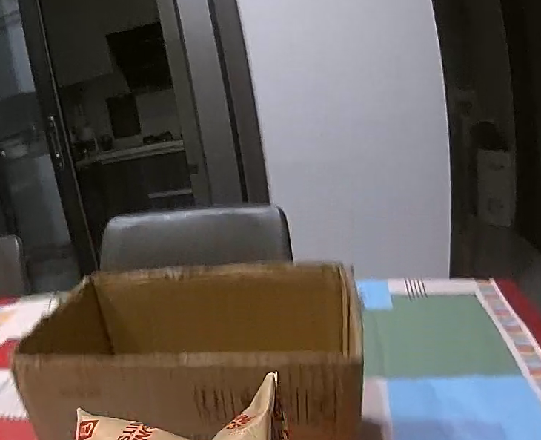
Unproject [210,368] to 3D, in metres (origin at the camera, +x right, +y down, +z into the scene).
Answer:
(-0.032, 0.081, 0.239)

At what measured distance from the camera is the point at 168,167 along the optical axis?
3.55 meters

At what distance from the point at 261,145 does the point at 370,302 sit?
0.90 meters

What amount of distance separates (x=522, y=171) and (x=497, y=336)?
3.12m

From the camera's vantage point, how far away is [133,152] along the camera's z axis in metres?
3.52

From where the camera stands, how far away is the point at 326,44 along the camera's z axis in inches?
52.81

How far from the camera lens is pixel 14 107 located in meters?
1.61

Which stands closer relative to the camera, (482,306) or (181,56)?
(482,306)

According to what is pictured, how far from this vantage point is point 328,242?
1508 millimetres

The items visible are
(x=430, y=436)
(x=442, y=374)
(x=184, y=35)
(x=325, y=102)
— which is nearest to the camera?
(x=430, y=436)

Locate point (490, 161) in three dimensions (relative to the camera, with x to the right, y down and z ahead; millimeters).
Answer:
(1692, -537, 3241)

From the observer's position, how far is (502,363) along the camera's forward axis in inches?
18.15

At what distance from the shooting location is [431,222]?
144.8 cm

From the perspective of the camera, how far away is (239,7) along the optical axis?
133.6 cm

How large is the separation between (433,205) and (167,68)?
111.69 inches

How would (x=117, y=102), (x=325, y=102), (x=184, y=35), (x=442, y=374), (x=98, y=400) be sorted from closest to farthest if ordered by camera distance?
(x=98, y=400)
(x=442, y=374)
(x=325, y=102)
(x=184, y=35)
(x=117, y=102)

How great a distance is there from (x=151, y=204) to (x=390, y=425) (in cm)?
344.5

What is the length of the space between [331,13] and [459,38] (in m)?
2.63

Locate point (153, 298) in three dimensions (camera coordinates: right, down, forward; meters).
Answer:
(-0.104, 0.069, 0.393)

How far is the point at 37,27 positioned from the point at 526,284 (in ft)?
8.80

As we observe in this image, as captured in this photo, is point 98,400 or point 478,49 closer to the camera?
point 98,400

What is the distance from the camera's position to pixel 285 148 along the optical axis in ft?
4.74

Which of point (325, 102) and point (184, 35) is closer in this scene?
point (325, 102)
